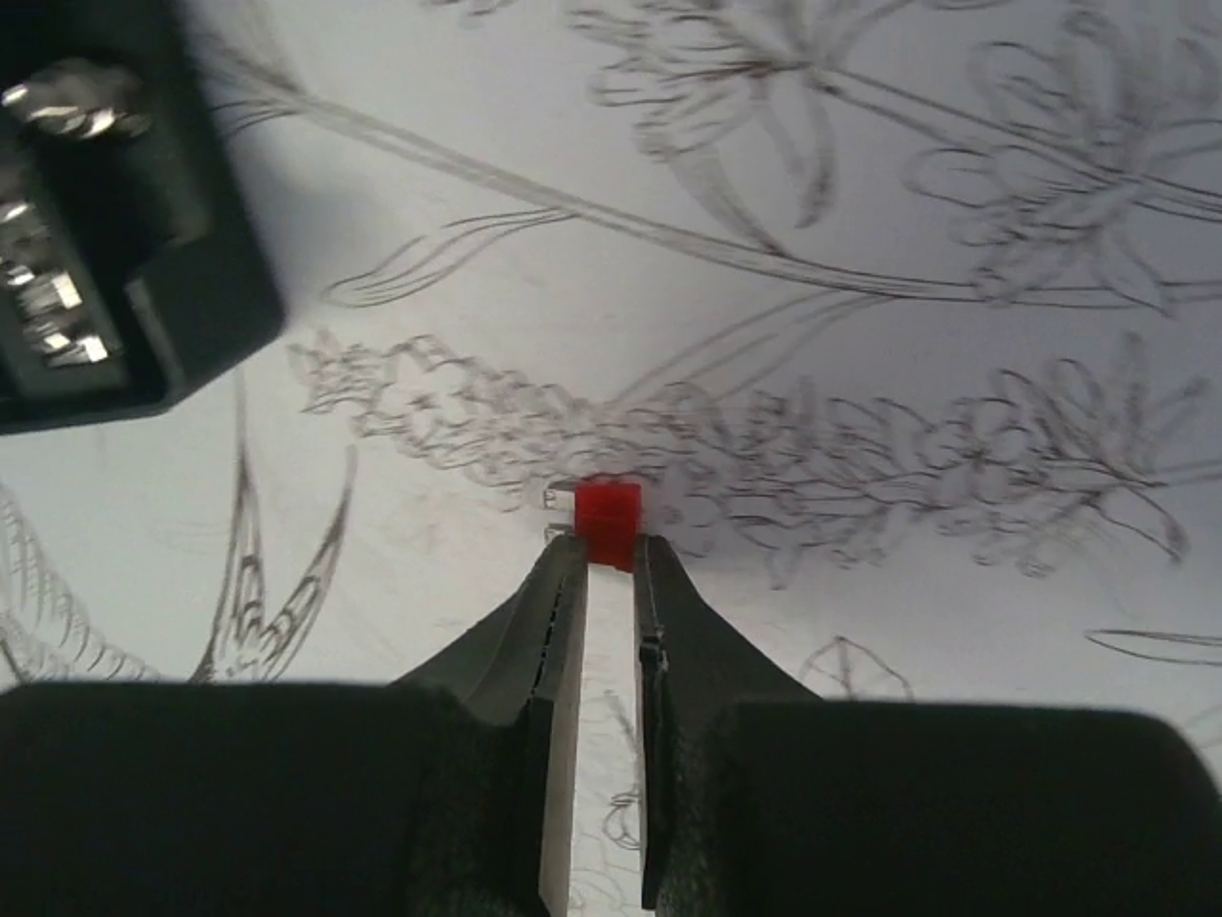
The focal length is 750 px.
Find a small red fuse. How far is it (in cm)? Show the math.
Position in the image: (611, 516)
Edge pixels: (575, 526), (640, 526)
Size in pixels = 640 - 575 = 65 px
Actual size: about 1.3 cm
Distance = focal length * actual size / size in pixels = 750 * 1.3 / 65 = 15.0 cm
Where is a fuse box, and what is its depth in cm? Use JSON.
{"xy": [94, 230], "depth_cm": 11.0}
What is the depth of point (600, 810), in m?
0.189
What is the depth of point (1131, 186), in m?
0.113
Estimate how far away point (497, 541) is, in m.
0.154
